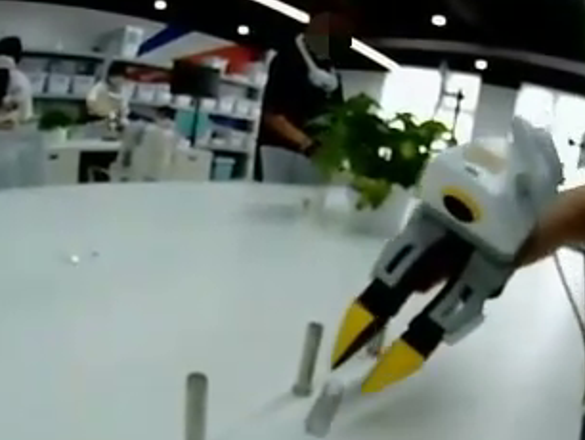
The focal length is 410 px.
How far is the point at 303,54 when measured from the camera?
1.567 meters

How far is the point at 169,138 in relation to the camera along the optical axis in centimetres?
287.9

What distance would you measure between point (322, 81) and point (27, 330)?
1.490 meters

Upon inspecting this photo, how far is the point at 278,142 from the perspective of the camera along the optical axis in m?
1.656

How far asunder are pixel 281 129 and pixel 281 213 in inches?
27.00

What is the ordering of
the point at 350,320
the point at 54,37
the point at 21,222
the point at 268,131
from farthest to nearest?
the point at 54,37, the point at 268,131, the point at 21,222, the point at 350,320

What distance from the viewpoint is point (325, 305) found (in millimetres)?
474

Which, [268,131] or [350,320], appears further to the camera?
[268,131]

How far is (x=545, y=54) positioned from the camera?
3673 millimetres

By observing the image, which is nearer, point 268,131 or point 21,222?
point 21,222

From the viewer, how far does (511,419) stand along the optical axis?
0.276m

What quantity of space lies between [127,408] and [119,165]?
2.892 metres

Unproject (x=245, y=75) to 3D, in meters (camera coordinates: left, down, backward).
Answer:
(0.688, -2.089, -5.563)

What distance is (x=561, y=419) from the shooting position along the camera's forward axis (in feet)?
0.902

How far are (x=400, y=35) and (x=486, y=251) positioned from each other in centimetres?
520.7

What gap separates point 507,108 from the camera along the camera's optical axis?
4.483m

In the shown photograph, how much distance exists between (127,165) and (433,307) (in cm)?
289.2

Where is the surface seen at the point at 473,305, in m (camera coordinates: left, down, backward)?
(-0.116, 0.052, -0.238)

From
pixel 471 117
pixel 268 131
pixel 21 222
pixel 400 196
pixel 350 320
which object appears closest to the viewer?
pixel 350 320

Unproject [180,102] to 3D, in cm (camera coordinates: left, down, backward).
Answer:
(128.4, -137.6, -442.1)

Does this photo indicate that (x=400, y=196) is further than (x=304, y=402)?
Yes

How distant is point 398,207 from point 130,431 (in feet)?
2.638

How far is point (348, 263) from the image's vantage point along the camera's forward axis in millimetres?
667
